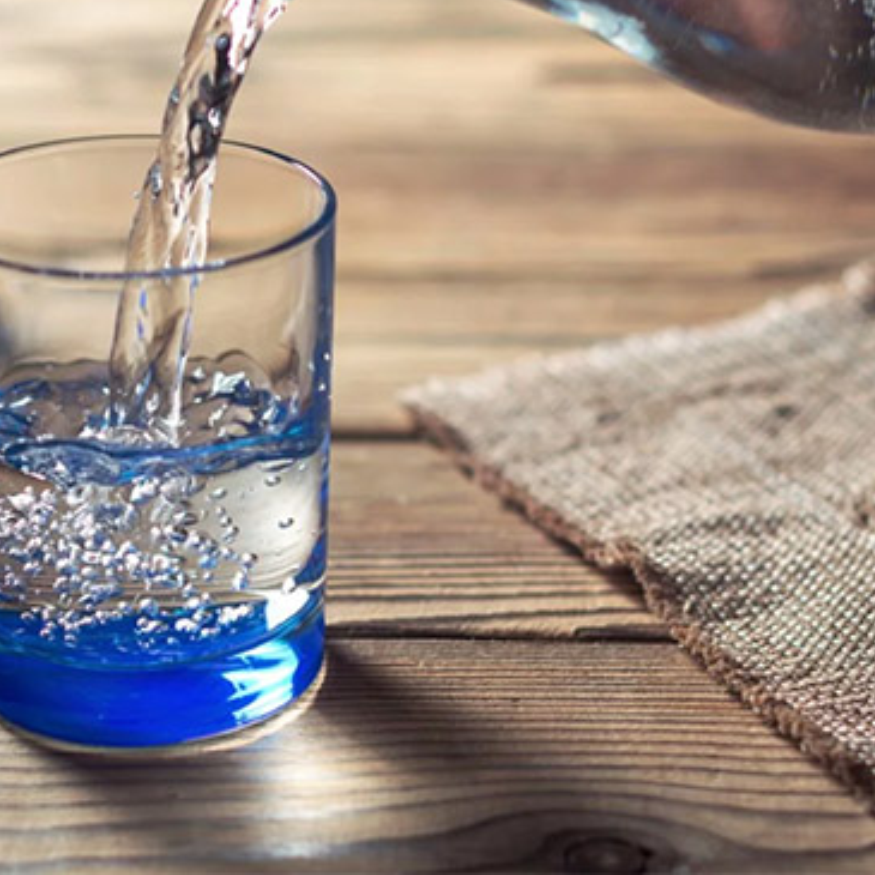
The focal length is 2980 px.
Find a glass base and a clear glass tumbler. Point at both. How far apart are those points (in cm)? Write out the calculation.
Glass base: pixel (147, 691), depth ≈ 54.5 cm
Clear glass tumbler: pixel (109, 502), depth ≈ 53.3 cm
Offset in the image plane ≈ 3.6 cm
Depth offset = 54.5 − 53.3 = 1.2 cm
Distance = √(offset in the image plane² + depth offset²) = √(3.6² + 1.2²) = 3.8 cm
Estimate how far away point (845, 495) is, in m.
0.635
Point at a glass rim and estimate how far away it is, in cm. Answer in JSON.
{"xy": [121, 276], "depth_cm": 51.0}
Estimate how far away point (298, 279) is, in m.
0.534
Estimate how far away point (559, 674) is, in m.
0.575
